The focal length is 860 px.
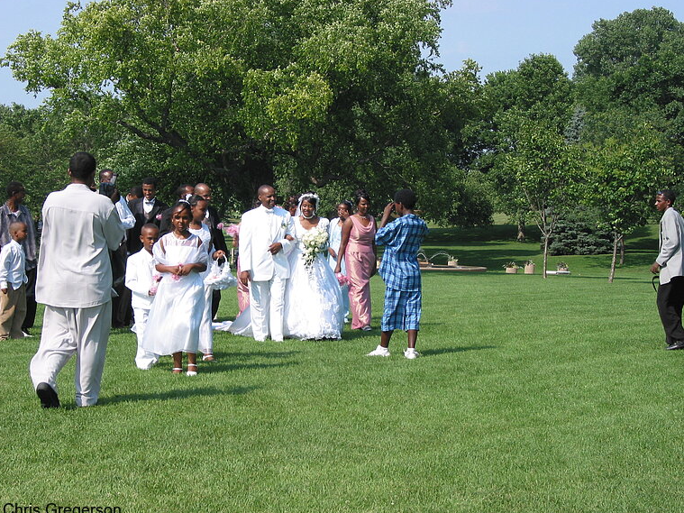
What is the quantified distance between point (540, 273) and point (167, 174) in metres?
18.4

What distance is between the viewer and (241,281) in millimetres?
13508

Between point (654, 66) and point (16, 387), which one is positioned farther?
point (654, 66)

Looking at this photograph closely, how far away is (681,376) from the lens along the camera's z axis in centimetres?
994

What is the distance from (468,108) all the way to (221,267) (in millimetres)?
29135

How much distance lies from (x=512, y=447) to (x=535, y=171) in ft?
101

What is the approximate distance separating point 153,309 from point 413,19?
28.0m

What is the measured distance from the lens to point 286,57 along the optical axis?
34846 mm

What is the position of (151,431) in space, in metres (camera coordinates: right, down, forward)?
(-1.56, 1.43, 7.02)

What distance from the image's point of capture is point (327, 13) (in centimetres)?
3483

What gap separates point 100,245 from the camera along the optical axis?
7.79 meters

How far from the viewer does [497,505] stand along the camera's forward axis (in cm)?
528

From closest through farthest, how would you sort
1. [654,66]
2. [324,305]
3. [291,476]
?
[291,476]
[324,305]
[654,66]

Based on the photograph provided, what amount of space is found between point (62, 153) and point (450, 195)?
3420cm

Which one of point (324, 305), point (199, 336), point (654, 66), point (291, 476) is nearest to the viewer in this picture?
point (291, 476)

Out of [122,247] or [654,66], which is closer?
[122,247]

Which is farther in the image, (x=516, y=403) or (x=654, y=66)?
(x=654, y=66)

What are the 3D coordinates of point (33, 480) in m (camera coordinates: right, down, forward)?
(-2.05, 1.48, 5.69)

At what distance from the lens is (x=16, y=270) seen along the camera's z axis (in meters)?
13.1

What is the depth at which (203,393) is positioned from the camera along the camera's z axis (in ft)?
28.7

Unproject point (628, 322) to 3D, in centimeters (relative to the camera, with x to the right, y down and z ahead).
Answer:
(520, 119, 1559)

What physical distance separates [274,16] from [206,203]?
24638mm

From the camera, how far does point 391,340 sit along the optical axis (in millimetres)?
13095
